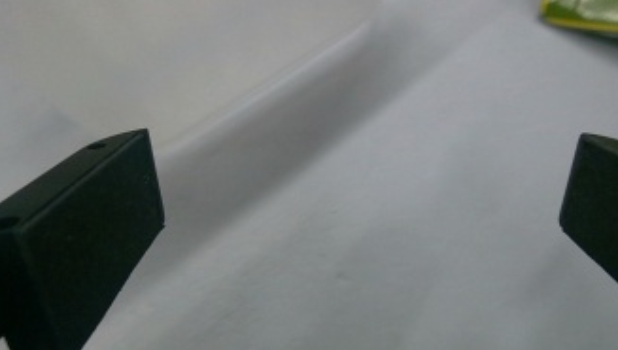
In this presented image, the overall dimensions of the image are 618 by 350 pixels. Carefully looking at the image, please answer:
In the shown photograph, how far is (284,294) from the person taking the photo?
0.429 ft

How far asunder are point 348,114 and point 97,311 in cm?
10.9

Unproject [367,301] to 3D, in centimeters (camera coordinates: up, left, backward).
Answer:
(-3.9, -1.8, -12.7)

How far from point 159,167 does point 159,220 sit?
0.211ft

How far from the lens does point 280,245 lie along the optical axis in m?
0.137

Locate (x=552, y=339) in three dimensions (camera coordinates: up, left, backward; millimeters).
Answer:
(-48, -71, -117)

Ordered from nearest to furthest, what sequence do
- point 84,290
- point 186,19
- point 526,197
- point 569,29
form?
point 84,290, point 186,19, point 526,197, point 569,29

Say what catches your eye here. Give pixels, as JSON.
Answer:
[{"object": "clear plastic container", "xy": [167, 21]}]

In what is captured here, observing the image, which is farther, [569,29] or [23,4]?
[569,29]

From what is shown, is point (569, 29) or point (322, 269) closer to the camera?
point (322, 269)

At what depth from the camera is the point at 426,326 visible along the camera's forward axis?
0.122 metres

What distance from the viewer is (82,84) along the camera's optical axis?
0.368 ft

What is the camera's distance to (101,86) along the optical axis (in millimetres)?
116

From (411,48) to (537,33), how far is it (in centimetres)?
5.5

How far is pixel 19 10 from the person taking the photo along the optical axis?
88 mm

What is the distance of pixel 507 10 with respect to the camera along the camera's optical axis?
0.568 feet

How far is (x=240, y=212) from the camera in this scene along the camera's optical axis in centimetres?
14.4

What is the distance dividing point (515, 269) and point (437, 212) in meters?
0.029
